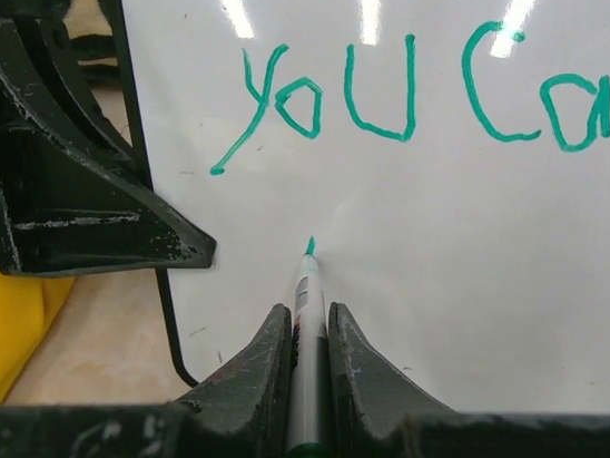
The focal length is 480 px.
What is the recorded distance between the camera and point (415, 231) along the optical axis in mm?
198

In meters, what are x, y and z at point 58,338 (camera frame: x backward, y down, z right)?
(-0.307, 0.069, -0.155)

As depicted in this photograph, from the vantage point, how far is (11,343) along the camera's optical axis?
26.7 cm

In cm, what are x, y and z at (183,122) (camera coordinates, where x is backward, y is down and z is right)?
(-20.2, -4.4, -5.0)

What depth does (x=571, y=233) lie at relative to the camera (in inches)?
7.27

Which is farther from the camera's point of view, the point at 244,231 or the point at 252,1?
the point at 244,231

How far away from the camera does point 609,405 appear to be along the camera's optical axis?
0.210 metres

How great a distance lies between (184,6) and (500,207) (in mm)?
142

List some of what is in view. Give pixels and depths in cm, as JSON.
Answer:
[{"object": "short green stroke", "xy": [310, 245], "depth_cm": 21.2}, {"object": "green marker", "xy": [306, 357], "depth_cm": 11.7}]

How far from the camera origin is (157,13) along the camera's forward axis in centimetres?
18.5

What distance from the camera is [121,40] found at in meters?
0.193

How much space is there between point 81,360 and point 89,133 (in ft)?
0.504

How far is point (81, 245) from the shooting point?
0.214 meters

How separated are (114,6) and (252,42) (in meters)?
0.055

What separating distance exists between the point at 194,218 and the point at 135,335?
12.1cm

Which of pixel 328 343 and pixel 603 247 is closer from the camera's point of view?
pixel 328 343

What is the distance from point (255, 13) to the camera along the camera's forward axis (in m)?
0.178

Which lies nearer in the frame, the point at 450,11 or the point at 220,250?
the point at 450,11
